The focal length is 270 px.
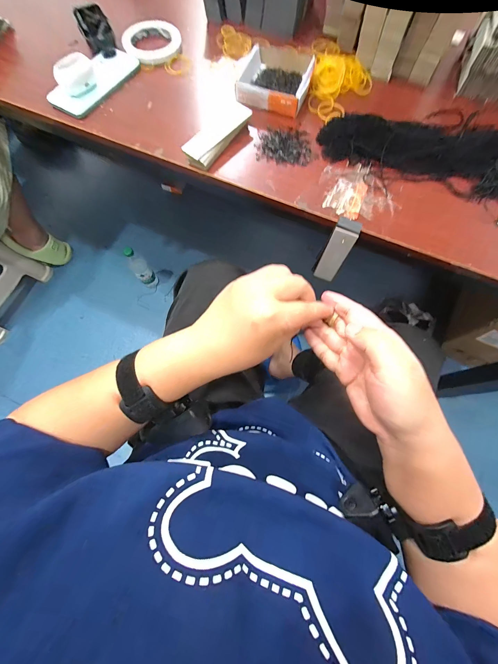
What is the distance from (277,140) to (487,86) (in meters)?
0.356

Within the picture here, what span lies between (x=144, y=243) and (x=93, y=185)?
0.734 metres

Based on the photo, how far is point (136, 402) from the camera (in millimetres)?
246

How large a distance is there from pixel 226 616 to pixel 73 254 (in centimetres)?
140.5

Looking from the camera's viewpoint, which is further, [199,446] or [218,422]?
[218,422]

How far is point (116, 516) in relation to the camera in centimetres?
16.4

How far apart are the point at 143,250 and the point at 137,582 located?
4.626ft

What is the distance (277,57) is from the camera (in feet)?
1.575

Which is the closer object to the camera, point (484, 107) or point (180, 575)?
point (180, 575)

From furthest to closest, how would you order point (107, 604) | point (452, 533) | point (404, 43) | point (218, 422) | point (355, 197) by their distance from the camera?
point (404, 43) → point (355, 197) → point (218, 422) → point (452, 533) → point (107, 604)

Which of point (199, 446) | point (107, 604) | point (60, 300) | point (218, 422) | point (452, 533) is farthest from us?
point (60, 300)

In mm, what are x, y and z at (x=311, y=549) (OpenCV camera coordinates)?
(41, 144, 177)

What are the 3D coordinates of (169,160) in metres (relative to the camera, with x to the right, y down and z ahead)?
(-0.126, -0.272, 0.423)

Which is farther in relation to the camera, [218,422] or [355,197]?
[355,197]

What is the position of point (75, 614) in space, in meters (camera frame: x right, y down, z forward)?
(-0.083, 0.135, 0.128)

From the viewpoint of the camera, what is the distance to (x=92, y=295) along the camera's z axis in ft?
3.837

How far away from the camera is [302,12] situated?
1.694ft

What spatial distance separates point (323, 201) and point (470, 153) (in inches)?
9.20

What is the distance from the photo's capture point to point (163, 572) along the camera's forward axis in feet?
0.491

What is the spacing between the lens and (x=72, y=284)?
116.4 cm

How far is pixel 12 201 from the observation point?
84.3 cm

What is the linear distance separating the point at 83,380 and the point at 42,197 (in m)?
1.800

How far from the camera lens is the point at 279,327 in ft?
0.710
